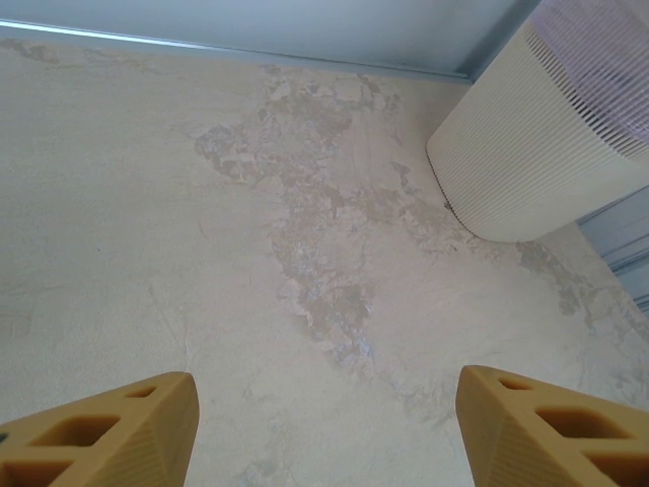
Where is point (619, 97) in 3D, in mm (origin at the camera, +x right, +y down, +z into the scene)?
(287, -137, 376)

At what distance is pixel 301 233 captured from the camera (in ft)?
1.39

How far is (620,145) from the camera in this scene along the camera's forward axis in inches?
15.55

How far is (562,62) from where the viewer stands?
0.41m

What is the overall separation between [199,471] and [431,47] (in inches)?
32.55

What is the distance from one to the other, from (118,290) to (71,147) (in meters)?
0.15

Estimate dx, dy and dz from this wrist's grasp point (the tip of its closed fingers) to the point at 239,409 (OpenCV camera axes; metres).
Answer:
(-0.064, 0.097, 0.214)

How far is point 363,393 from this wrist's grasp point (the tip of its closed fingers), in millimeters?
291

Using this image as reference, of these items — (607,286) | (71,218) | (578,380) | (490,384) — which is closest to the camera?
(490,384)

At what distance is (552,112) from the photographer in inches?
16.82

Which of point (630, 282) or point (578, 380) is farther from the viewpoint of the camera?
point (630, 282)

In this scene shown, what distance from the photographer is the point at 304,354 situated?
1.165 ft

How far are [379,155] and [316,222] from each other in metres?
0.18

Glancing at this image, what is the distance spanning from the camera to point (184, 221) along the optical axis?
0.37 metres

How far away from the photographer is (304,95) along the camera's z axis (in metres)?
0.55

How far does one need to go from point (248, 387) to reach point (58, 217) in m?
0.21

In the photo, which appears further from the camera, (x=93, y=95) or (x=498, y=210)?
(x=498, y=210)

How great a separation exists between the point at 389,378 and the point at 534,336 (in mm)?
249

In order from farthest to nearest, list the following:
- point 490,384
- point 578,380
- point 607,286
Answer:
point 607,286 → point 578,380 → point 490,384

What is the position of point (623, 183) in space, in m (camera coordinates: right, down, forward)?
(0.335, -0.064, 0.433)

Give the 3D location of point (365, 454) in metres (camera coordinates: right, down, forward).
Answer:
(0.038, 0.181, 0.334)

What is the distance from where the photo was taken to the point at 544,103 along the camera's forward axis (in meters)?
0.43

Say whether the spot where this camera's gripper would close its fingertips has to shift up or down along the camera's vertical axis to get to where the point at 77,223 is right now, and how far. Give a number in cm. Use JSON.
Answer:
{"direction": "up", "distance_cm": 4.8}

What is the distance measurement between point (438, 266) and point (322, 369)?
0.22 m

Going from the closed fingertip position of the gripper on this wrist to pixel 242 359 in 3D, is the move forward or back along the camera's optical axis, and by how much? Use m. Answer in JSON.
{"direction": "forward", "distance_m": 0.234}

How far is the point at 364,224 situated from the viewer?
473 mm

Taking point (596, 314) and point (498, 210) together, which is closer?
point (498, 210)
